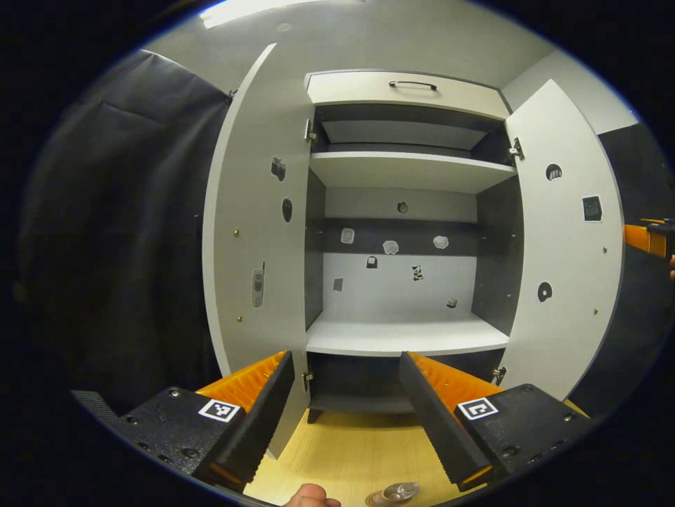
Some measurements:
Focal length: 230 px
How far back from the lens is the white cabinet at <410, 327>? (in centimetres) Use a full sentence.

From the viewpoint of this photo, the white cabinet at <410, 327> is 50.5 centimetres away.

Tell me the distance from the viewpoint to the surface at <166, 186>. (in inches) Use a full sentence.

The distance between the lens and the surface at <166, 186> is 18.8 inches.

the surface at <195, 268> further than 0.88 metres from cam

no

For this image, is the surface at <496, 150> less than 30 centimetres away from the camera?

no

